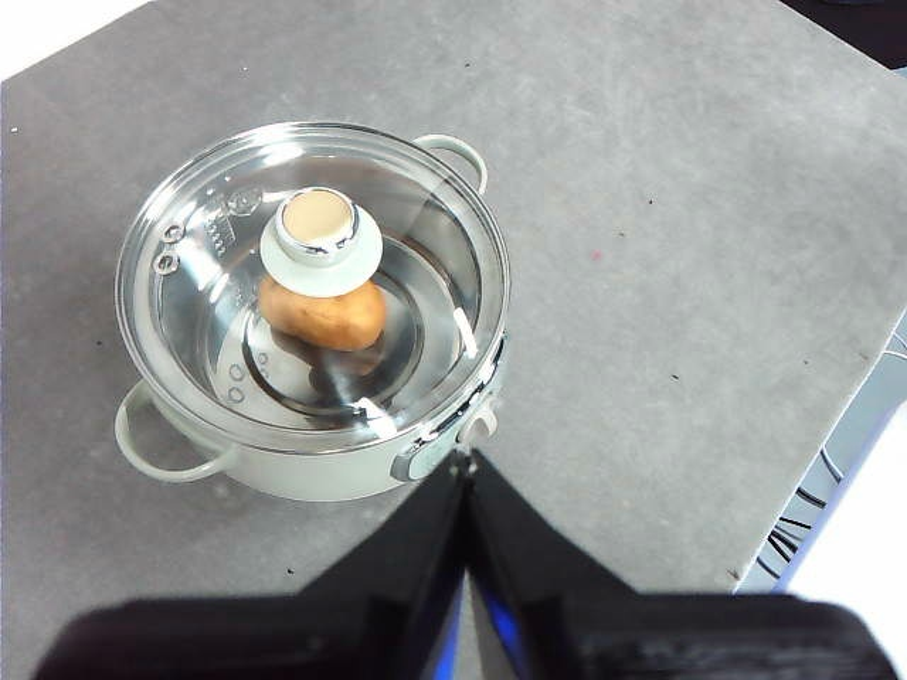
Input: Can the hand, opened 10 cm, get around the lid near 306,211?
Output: No.
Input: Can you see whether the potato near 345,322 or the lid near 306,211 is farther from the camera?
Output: potato
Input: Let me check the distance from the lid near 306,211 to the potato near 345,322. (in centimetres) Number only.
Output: 9.3
